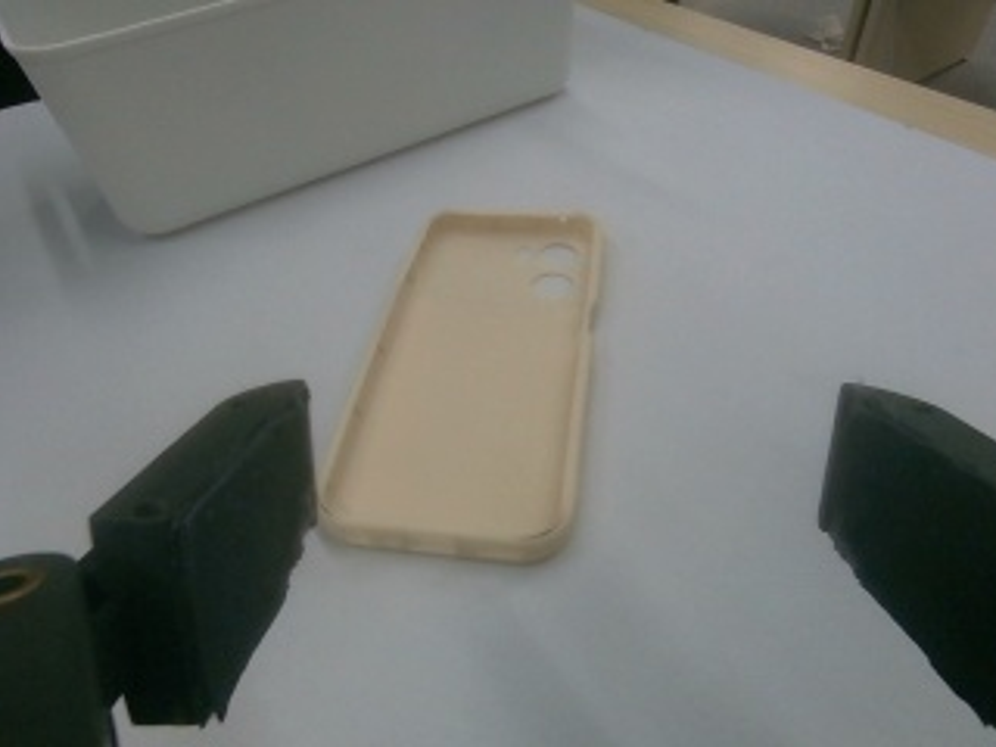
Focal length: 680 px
### Before the grasp: does the beige case @ (455, 462) fit within a 6.1 centimetres grip aperture? Write 1 for yes and 0 for no.
0

### depth from camera for the beige case @ (455, 462)
Use a full sentence.
The z-distance from the camera to the beige case @ (455, 462) is 22.7 centimetres.

